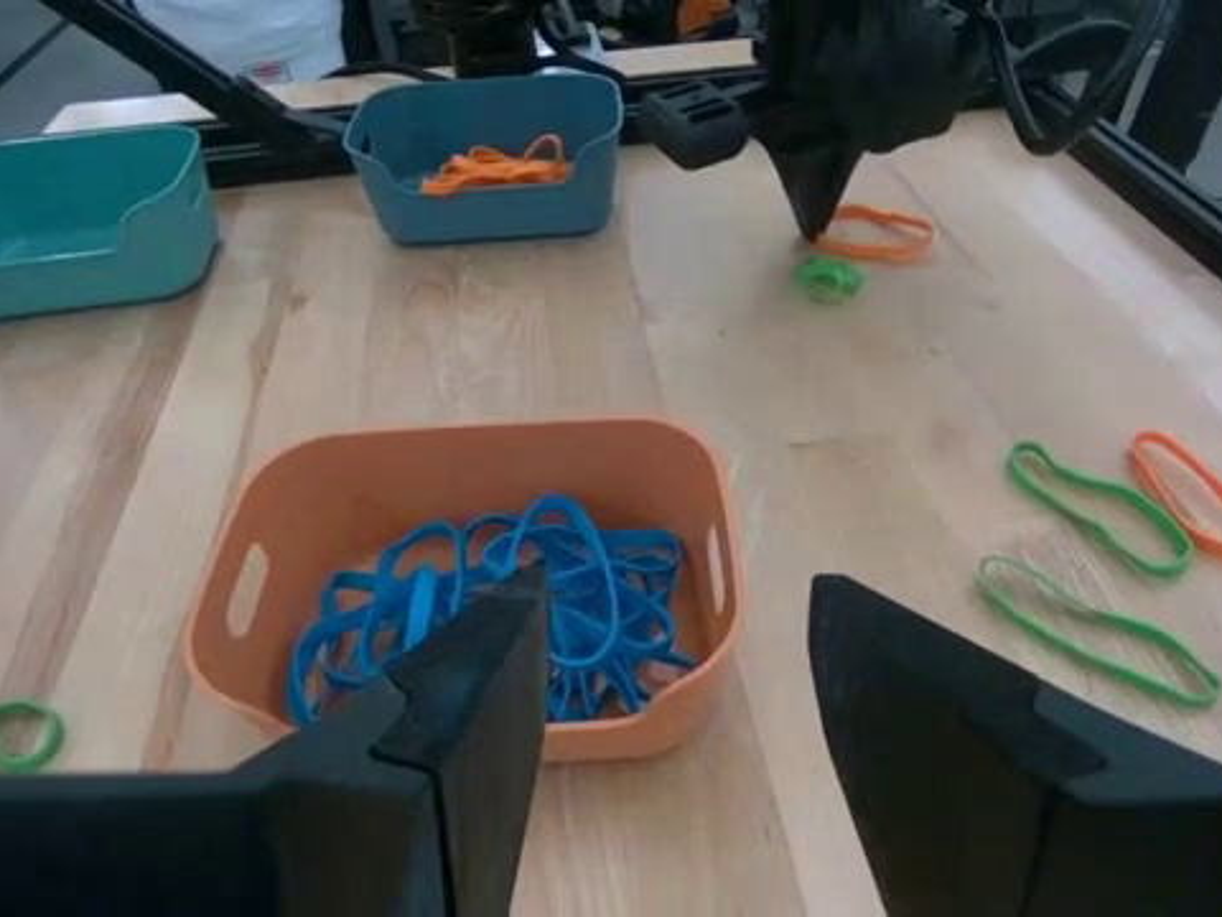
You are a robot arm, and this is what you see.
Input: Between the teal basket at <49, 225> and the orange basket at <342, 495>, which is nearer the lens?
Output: orange basket
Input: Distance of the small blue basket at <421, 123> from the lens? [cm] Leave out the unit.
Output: 51.5
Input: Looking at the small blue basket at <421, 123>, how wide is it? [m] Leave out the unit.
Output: 0.142
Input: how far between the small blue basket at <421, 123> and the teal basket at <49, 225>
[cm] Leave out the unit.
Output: 23.3
